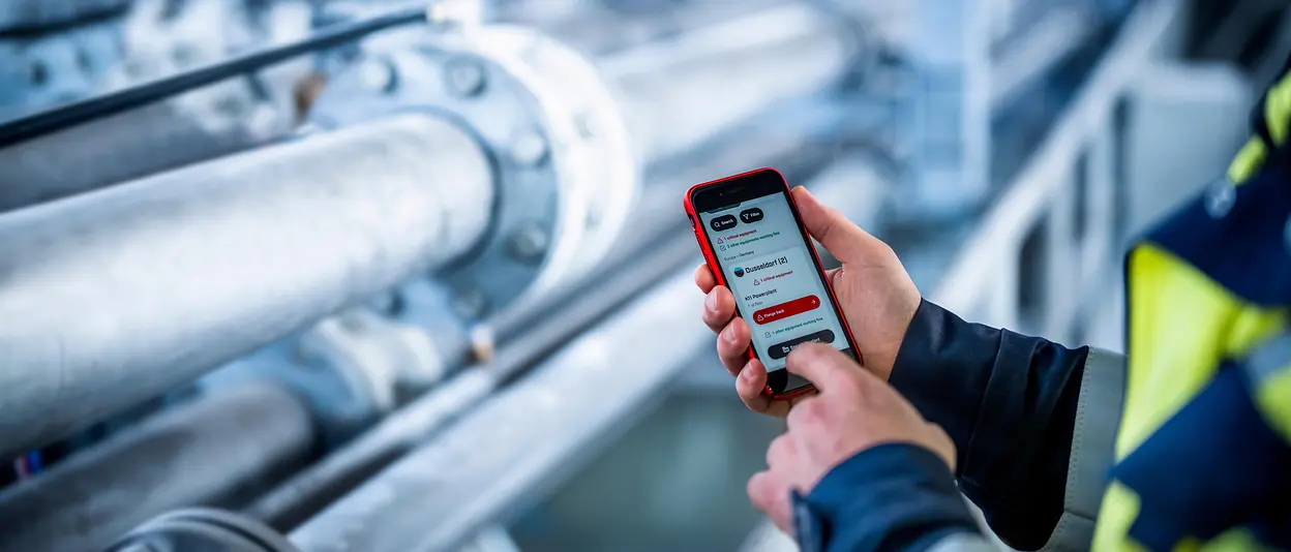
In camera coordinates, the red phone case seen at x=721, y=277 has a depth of 0.98 m.
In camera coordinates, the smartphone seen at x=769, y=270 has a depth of 0.99 m.
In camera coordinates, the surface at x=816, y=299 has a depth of 0.99 m.
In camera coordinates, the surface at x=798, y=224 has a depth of 1.01 m.
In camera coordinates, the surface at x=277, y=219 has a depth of 1.11 m.
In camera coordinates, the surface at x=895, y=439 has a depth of 0.86 m.
